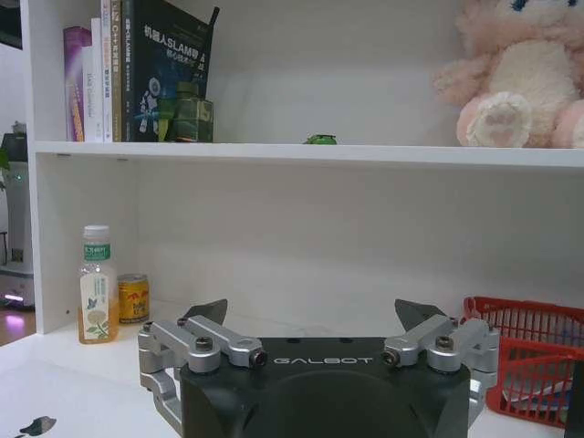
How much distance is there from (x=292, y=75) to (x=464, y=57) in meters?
0.301

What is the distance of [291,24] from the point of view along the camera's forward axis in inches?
26.53

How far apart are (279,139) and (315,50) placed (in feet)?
0.575

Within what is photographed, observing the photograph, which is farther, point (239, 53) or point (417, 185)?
point (239, 53)

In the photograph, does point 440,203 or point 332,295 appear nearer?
point 440,203

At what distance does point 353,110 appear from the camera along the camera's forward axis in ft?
2.149

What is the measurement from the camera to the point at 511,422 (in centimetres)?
46.1

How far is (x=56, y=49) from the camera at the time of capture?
62.1 cm

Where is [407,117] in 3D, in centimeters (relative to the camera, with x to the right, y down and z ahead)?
(20.1, -18.5, 62.5)

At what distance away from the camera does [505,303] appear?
23.47 inches

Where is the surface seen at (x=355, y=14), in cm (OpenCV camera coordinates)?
(11.2, -37.3, 63.5)

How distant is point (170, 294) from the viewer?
2.721 ft

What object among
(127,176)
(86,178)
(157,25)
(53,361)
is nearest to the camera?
(53,361)

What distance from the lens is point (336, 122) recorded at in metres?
0.667

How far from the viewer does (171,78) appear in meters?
0.659

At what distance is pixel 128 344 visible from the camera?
0.623 metres

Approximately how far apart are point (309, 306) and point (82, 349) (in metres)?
0.410

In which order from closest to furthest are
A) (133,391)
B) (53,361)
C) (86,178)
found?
1. (133,391)
2. (53,361)
3. (86,178)

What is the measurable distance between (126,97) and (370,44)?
431 mm

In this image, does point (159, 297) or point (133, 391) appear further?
point (159, 297)

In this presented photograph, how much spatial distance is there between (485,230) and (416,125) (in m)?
0.216

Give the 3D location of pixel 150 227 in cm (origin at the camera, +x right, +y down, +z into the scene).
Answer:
(-33.1, 1.1, 83.0)

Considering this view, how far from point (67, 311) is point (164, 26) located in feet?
1.842
